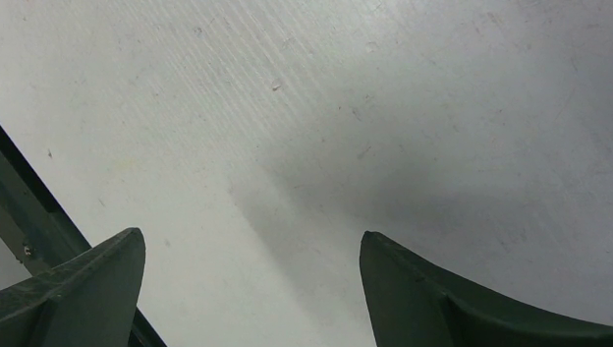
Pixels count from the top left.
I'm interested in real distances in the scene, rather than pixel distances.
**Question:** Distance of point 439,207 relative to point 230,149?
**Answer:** Approximately 8.6 cm.

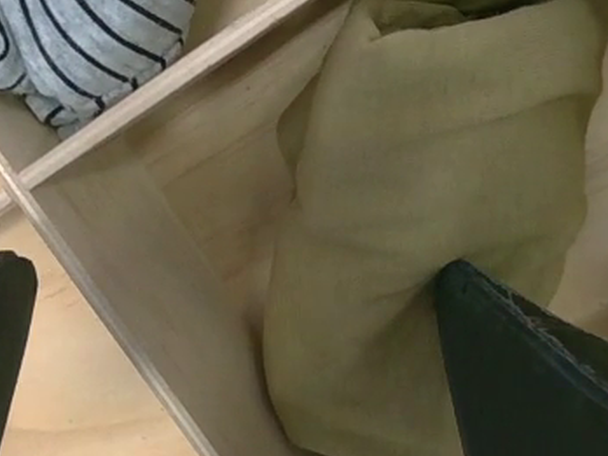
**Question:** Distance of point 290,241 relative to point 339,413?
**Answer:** Approximately 3.7 cm.

